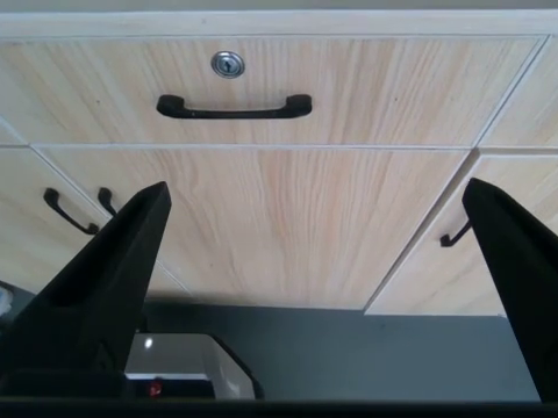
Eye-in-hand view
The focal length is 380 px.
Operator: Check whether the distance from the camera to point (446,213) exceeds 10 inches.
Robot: Yes.
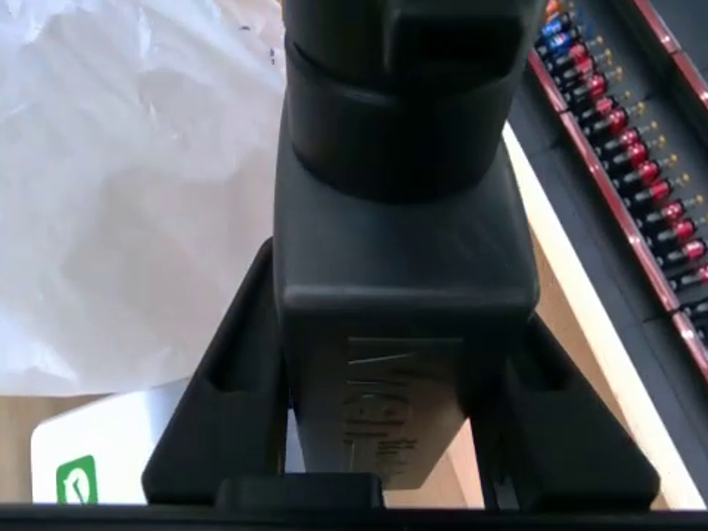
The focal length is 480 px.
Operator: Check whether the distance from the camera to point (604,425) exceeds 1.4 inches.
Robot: Yes.
